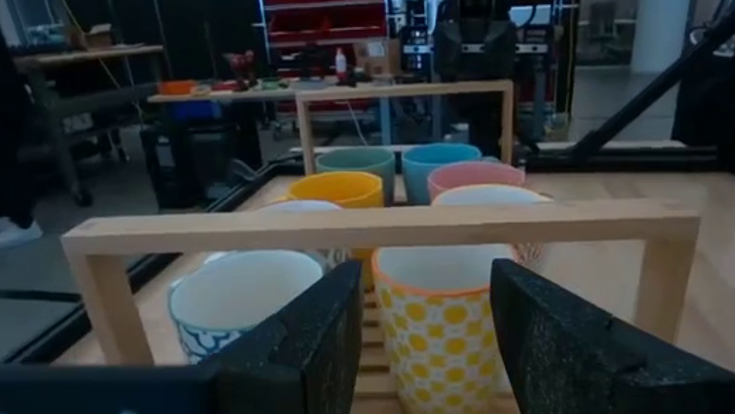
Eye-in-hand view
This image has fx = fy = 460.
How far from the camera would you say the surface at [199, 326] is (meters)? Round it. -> 0.23 meters
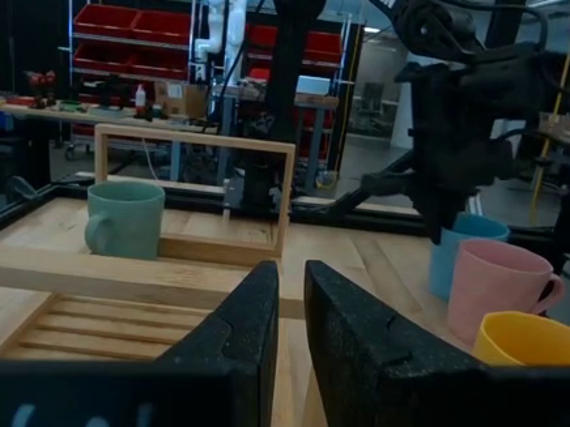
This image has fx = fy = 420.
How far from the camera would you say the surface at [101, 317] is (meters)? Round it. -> 0.41 meters
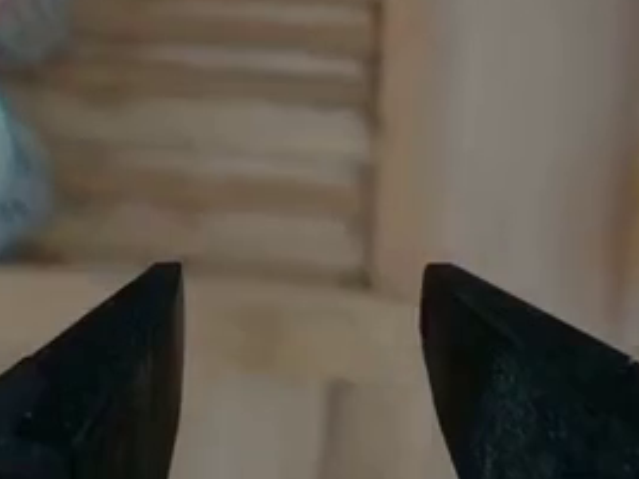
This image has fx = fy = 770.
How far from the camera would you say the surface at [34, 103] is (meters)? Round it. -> 0.37 meters
